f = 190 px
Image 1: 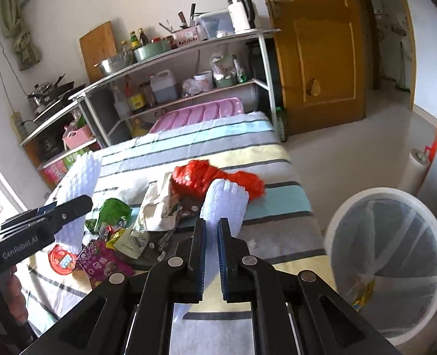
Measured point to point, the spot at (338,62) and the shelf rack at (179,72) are 1123 mm apart.
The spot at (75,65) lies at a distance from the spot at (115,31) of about 413 mm.
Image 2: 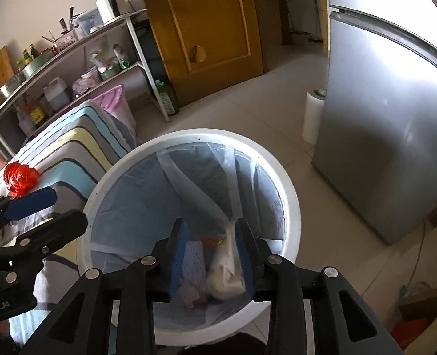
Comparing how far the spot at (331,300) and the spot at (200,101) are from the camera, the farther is the spot at (200,101).
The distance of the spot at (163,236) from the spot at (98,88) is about 1195 mm.
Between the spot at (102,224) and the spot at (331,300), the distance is 242 mm.
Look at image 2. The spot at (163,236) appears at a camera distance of 294 mm.
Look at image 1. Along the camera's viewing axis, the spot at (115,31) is 884 mm out.
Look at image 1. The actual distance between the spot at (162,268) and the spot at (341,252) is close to 329 mm.
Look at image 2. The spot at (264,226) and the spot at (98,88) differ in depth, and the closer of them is the spot at (264,226).
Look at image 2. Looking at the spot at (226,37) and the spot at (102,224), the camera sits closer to the spot at (102,224).
